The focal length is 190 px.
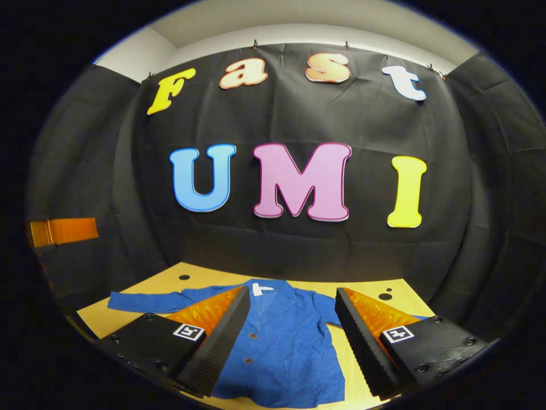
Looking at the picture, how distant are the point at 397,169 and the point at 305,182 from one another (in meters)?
0.359

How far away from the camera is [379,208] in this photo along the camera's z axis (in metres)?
0.579

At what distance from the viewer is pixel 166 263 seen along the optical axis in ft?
2.884

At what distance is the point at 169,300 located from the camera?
18.63 inches

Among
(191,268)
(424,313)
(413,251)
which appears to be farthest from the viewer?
(191,268)

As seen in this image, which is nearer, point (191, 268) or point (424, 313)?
point (424, 313)

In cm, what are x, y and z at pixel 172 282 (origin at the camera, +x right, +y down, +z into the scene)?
(-44.0, 36.3, 62.3)

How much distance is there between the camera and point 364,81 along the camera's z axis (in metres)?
0.536

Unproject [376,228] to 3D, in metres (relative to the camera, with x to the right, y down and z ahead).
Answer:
(0.386, 0.100, 0.594)

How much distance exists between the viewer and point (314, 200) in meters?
0.629

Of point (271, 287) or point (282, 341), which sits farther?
point (271, 287)

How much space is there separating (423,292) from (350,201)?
695 mm

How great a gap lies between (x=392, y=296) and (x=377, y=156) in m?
0.604

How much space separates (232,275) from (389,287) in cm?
69.2

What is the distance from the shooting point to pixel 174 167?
28.43 inches

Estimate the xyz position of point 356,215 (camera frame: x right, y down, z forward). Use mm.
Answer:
(301, 42, 603)

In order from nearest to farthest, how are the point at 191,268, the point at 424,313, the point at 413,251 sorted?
the point at 424,313 < the point at 413,251 < the point at 191,268

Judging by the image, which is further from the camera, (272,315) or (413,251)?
(413,251)

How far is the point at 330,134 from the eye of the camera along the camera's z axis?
59.3cm

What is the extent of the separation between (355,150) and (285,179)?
0.931ft

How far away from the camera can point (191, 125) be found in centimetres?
68.6

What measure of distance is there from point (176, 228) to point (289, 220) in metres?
0.558

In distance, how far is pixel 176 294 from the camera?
527mm
